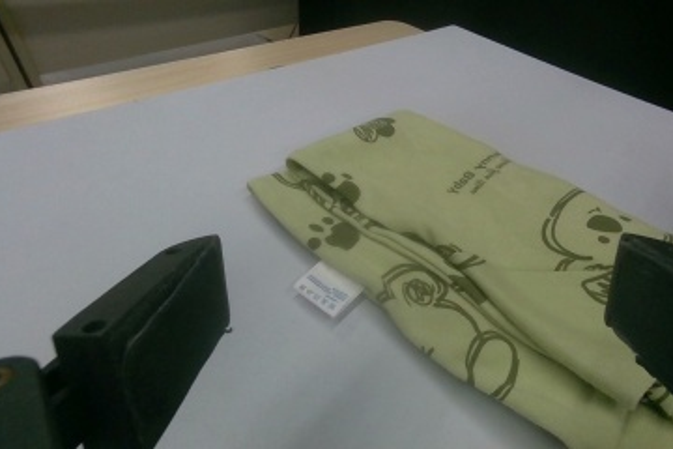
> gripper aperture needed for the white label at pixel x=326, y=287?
Maybe 2.5 centimetres.
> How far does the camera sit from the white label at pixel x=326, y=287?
About 18.9 centimetres from the camera.
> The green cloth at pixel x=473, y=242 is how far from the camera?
Looks like 19.9 centimetres.
